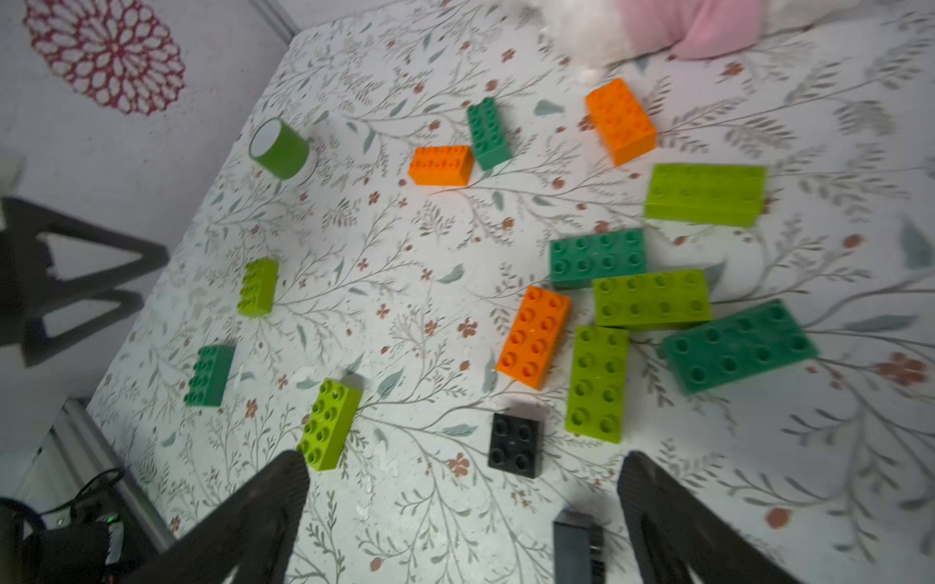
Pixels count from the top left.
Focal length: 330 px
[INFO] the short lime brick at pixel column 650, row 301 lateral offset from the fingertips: Right: 5 in
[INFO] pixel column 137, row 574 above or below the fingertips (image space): Below
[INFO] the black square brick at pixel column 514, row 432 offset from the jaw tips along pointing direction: 4 in
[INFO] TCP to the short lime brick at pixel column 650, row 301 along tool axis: 5 in
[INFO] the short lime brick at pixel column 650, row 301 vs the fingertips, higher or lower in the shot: Higher
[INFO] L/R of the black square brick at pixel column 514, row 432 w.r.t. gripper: Right
